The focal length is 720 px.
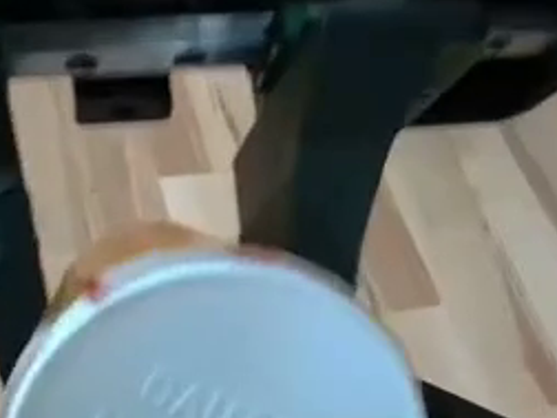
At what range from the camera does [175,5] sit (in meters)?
0.13

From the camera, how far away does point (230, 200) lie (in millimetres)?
409

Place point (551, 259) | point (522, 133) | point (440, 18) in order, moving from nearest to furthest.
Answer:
point (440, 18) < point (551, 259) < point (522, 133)

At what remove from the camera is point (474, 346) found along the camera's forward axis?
1.289ft

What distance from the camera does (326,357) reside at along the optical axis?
0.242 ft

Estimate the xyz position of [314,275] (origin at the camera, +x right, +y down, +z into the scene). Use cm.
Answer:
(0.3, 0.7, 7.4)

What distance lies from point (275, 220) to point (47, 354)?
0.06 m

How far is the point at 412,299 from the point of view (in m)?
0.40

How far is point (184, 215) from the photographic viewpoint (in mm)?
395

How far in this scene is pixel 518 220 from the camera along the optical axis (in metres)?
0.45

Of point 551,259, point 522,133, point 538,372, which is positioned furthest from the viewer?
point 522,133

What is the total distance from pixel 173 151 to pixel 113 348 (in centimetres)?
35.8

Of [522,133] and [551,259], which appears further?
[522,133]

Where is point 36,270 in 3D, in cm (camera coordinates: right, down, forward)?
(-3.7, 0.9, 10.6)

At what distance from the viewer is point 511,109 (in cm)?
17.5

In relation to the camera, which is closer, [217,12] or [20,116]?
[217,12]

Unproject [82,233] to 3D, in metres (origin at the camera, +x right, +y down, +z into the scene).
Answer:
(-0.104, 0.012, 0.372)

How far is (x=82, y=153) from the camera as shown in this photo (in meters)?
0.40

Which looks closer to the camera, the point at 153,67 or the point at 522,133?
the point at 153,67

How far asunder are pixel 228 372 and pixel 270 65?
7.8 centimetres

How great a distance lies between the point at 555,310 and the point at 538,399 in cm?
5.7

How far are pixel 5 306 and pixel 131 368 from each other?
0.145 feet

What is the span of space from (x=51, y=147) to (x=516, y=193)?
10.82 inches
